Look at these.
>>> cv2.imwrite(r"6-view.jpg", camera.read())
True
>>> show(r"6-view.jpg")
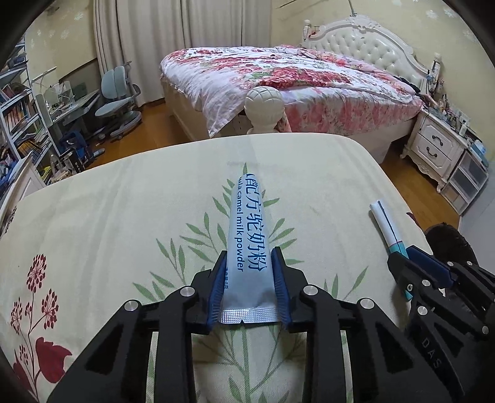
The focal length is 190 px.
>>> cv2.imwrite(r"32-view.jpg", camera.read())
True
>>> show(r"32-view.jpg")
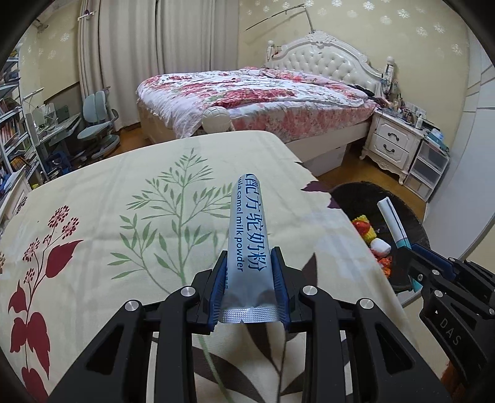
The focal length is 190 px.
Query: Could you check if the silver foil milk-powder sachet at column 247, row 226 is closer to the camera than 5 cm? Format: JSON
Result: {"result": false}
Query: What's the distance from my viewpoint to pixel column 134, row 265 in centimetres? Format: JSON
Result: {"result_cm": 16.4}
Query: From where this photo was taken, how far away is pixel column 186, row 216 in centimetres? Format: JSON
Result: {"result_cm": 21.4}
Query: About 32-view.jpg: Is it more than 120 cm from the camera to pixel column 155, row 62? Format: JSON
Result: {"result": true}
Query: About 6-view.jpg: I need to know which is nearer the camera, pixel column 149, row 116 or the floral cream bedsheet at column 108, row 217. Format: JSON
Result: {"result": "floral cream bedsheet at column 108, row 217"}
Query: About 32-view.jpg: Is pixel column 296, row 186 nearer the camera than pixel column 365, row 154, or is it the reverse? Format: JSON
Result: {"result": "pixel column 296, row 186"}
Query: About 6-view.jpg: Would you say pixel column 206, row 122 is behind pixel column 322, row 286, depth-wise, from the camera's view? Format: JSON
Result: {"result": true}
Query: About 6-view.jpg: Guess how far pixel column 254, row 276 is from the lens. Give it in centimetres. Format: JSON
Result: {"result_cm": 10.6}
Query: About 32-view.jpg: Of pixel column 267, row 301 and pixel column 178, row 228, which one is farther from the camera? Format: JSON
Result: {"result": "pixel column 178, row 228"}
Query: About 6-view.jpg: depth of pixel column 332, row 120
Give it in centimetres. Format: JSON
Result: {"result_cm": 56.1}
